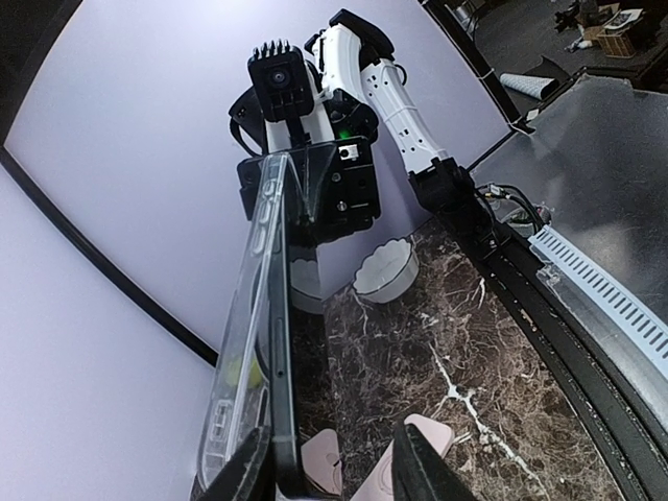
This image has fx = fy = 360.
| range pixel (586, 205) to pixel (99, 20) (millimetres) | 1029 |
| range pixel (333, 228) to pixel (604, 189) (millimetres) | 446 |
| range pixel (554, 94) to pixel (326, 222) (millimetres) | 807 |
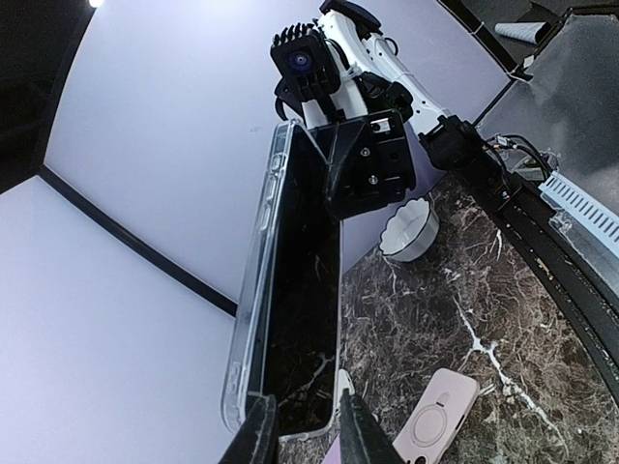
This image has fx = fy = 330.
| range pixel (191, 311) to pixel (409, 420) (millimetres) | 728 |
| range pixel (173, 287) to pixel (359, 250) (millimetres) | 556 |
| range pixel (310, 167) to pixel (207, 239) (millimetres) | 805 |
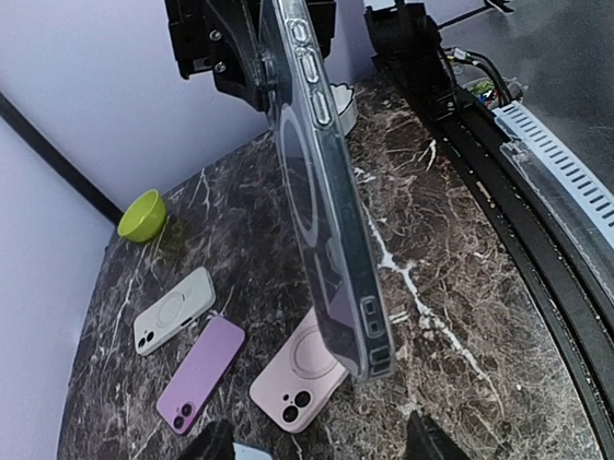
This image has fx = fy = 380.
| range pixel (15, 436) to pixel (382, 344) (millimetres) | 668 |
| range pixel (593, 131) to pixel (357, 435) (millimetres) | 406 |
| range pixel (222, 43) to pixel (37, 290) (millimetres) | 680 |
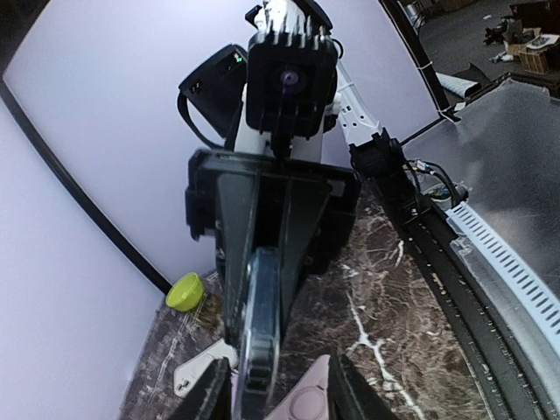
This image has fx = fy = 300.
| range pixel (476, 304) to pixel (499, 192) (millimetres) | 208 |
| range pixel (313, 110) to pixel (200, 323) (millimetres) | 634 |
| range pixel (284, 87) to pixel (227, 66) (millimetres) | 102 |
